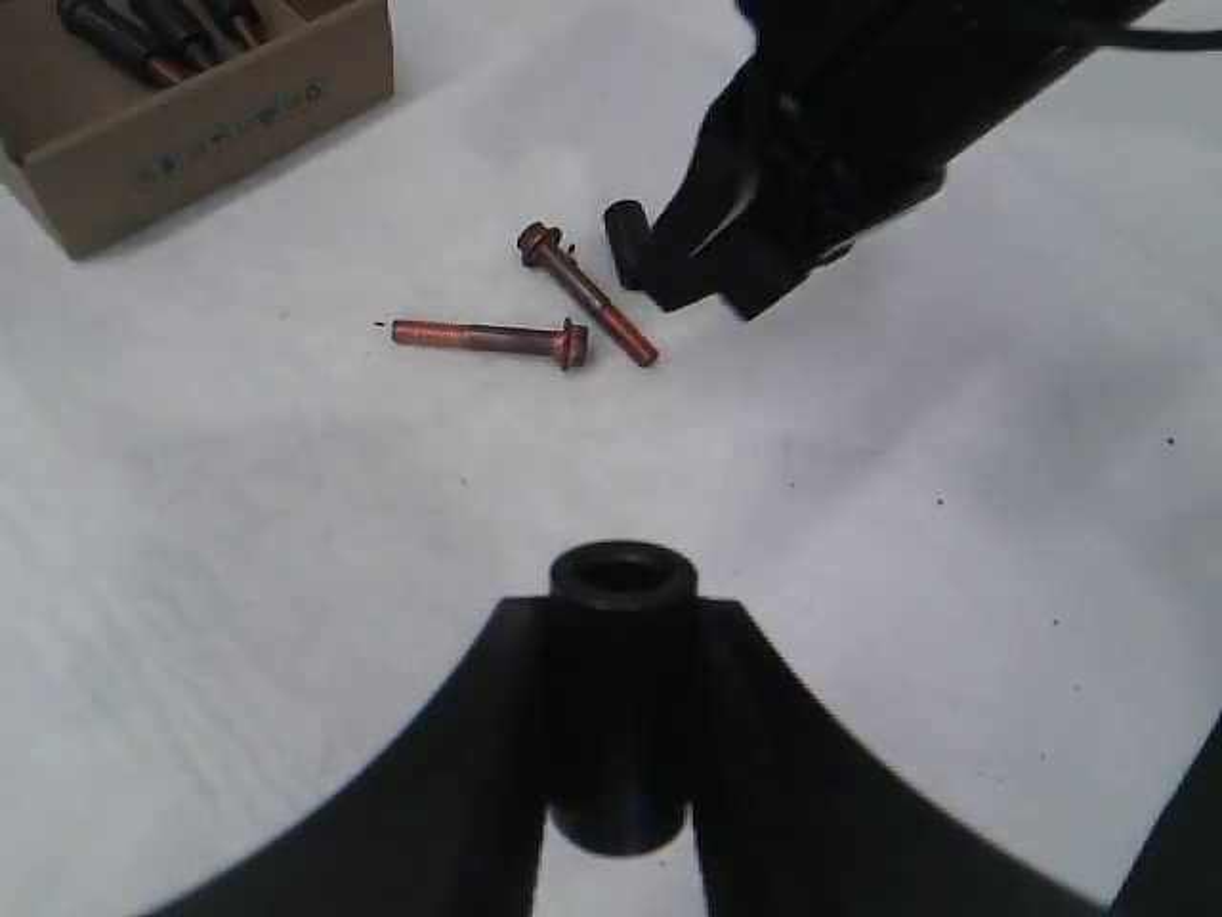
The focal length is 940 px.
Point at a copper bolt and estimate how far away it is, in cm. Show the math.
Position in the image: (537, 243)
Opposite edges: (525, 230), (655, 360)
Size in pixels = sqrt((655 - 525)**2 + (360 - 230)**2) = 184 px
Actual size ~ 7.3 cm
Depth = focal length * actual size / size in pixels = 940 * 7.3 / 184 = 37.3 cm
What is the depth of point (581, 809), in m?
0.107
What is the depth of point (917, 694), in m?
0.318
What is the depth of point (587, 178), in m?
0.414
